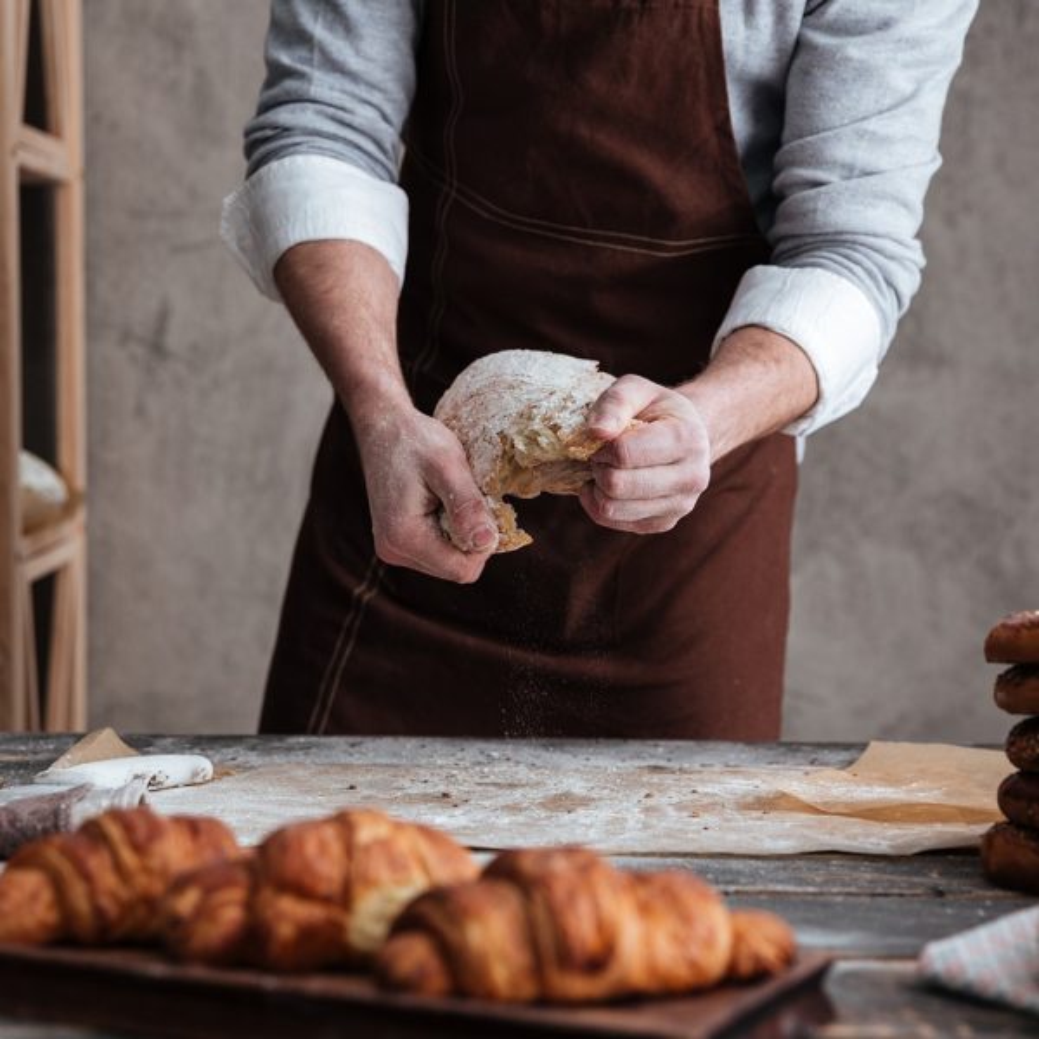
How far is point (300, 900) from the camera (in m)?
1.074
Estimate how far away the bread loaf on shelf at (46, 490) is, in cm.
265.2
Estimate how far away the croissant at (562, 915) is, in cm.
103.5
